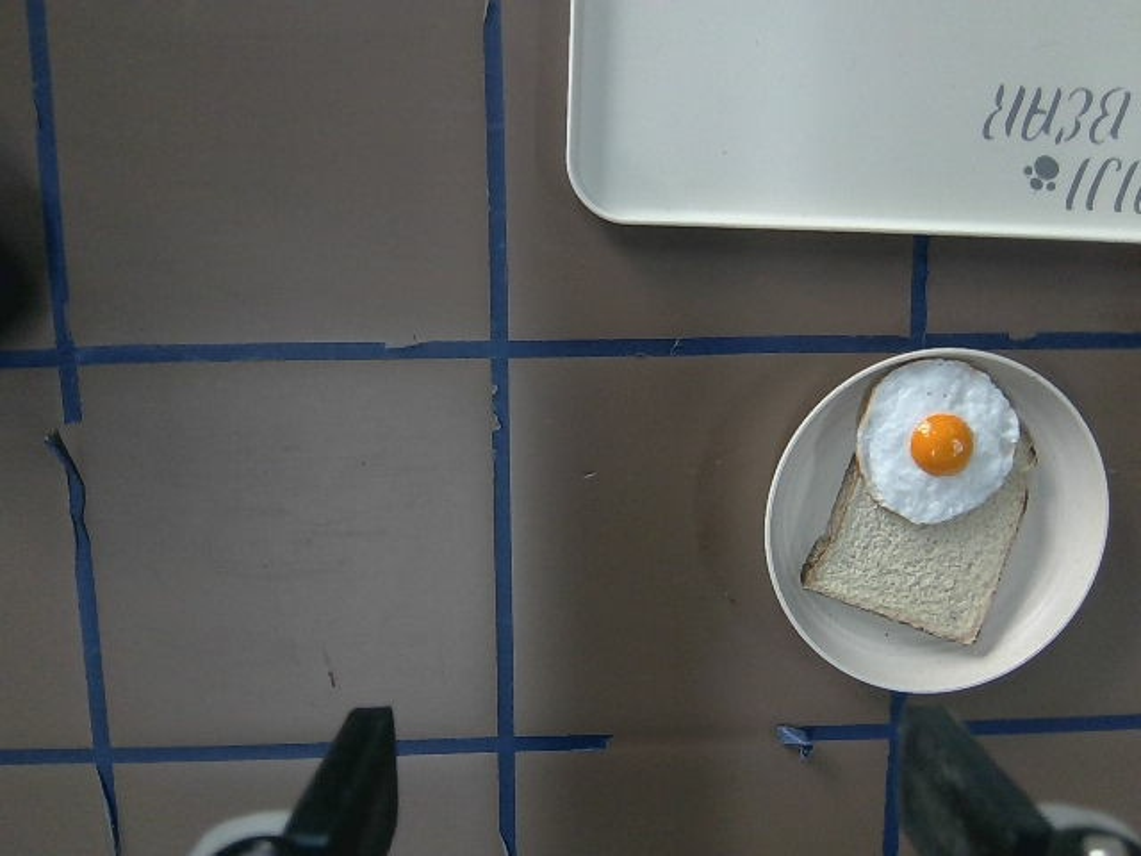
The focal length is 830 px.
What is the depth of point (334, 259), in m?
0.457
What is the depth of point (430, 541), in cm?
48.1
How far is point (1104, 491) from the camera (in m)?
0.464
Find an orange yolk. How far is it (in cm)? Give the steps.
Location: (940, 441)
Endpoints: (911, 444), (972, 444)
Span in the image = 972 - 911 = 61 px
True span ~ 3.2 cm
Distance from the camera = focal length * true span / span in the image = 830 * 3.2 / 61 = 43.5 cm
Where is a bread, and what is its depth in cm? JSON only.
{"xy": [929, 578], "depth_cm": 47.5}
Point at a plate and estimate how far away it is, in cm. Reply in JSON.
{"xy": [1056, 553], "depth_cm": 48.1}
